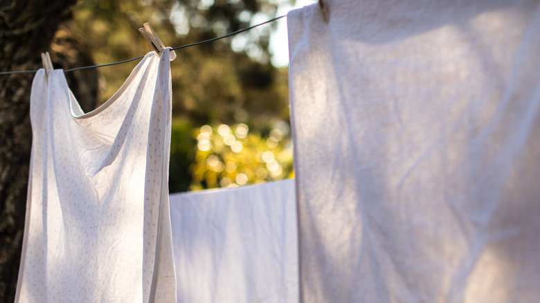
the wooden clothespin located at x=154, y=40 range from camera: 34.1 in
